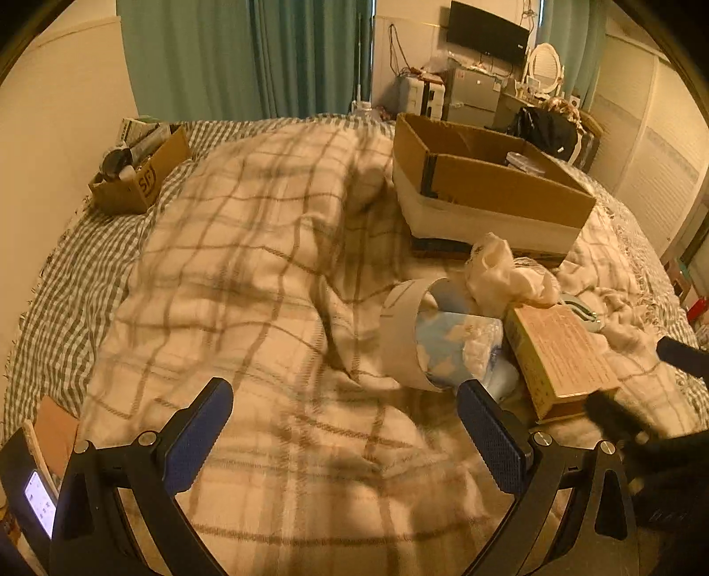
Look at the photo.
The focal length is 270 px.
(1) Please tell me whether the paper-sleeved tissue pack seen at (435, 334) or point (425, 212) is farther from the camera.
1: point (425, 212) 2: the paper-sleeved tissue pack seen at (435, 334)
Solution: 1
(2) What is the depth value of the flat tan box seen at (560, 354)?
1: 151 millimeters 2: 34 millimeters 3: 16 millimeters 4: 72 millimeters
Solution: 1
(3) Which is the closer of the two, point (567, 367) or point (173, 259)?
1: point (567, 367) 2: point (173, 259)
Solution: 1
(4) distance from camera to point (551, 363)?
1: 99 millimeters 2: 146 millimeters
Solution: 2
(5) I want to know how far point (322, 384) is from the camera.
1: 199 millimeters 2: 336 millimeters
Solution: 1
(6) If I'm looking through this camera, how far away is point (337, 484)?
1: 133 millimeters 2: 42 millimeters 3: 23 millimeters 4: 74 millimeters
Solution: 1
